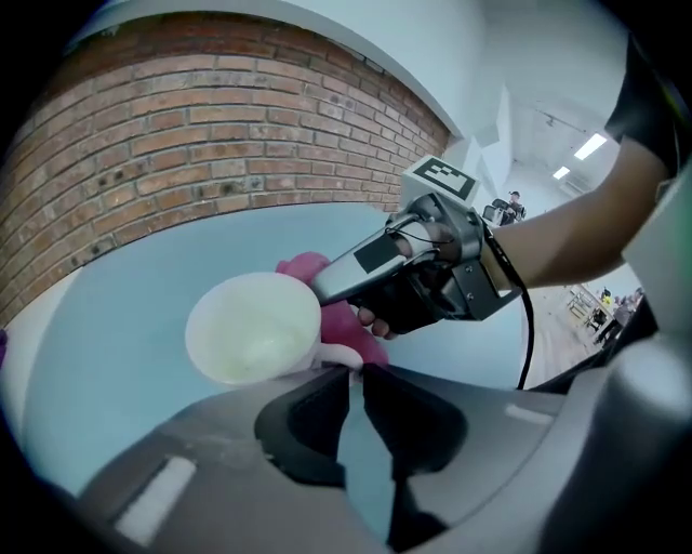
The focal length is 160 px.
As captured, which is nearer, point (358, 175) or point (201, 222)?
point (201, 222)

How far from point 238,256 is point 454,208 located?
0.346 metres

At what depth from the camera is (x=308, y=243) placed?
1.172 feet

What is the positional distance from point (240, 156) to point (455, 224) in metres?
0.603

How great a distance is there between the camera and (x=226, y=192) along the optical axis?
1.348 feet

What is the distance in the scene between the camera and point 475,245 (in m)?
0.103

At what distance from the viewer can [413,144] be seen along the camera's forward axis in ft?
2.547

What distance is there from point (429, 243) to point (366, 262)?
2.00 inches

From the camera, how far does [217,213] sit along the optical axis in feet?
1.403

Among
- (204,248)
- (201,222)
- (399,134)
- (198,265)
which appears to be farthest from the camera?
(399,134)

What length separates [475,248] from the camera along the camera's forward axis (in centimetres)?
10.3

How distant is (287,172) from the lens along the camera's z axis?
504 millimetres

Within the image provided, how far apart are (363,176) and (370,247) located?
2.555 ft

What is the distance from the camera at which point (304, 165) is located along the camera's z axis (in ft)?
1.720

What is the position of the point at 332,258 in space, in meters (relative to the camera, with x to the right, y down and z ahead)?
(-0.035, -0.046, 0.324)

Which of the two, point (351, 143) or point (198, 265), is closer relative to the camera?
point (198, 265)

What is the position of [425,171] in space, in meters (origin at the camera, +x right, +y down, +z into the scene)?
(0.067, -0.098, 0.122)
